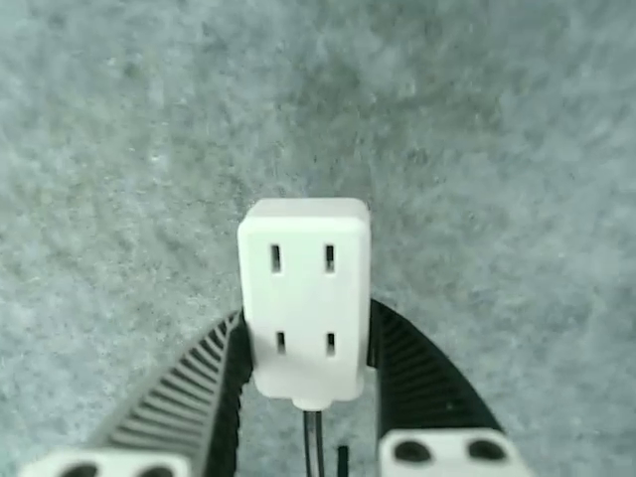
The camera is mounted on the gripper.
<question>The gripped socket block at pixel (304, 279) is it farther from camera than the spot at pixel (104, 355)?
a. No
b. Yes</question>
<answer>a</answer>
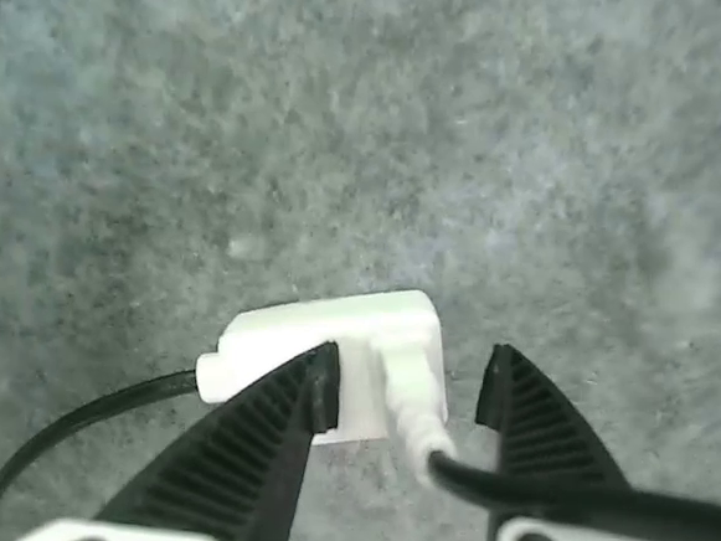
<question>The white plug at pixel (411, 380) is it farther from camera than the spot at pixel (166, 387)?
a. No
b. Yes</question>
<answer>a</answer>
